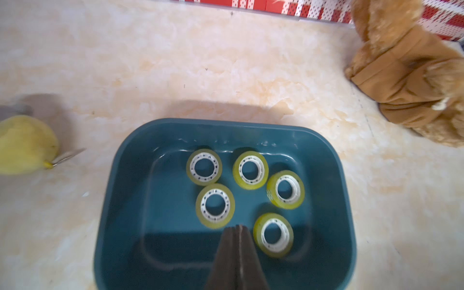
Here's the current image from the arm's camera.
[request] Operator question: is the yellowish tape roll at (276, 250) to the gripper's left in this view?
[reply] Nope
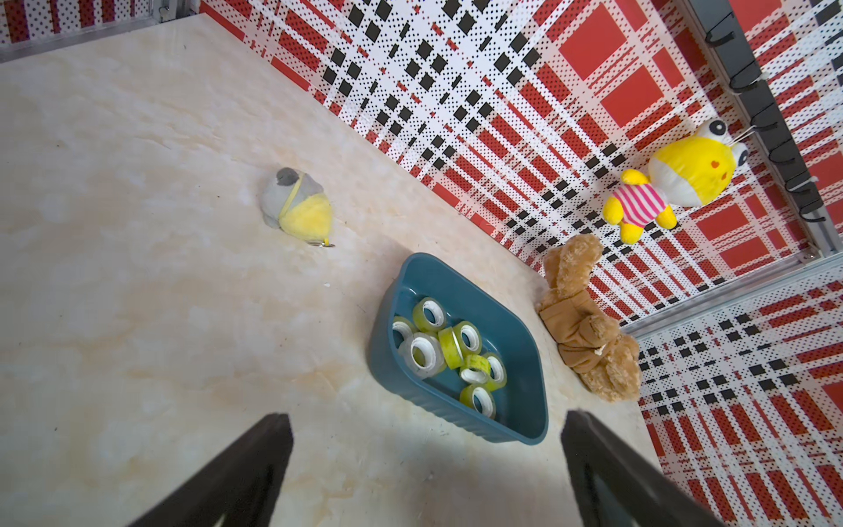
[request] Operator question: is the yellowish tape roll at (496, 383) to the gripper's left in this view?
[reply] Nope
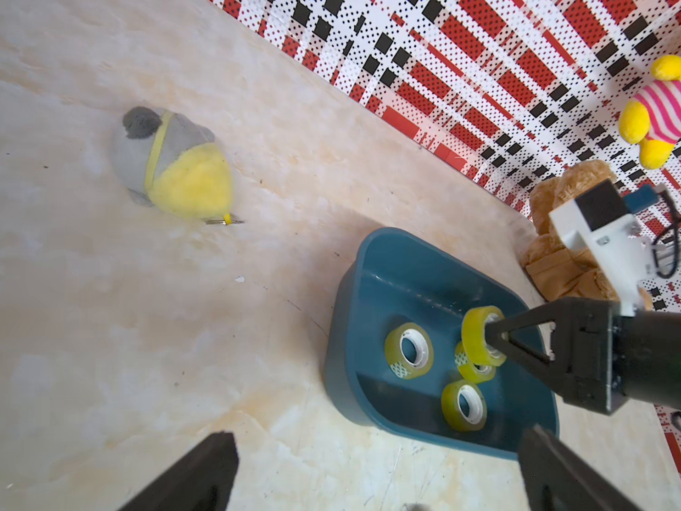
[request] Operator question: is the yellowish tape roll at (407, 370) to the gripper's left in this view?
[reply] Nope
